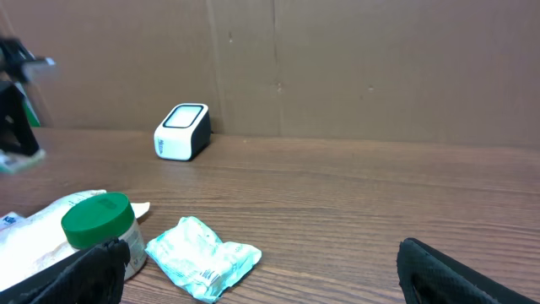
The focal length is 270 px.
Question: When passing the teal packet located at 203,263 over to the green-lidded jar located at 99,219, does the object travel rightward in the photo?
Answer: no

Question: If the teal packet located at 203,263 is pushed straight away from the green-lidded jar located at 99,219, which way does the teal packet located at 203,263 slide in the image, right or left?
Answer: right

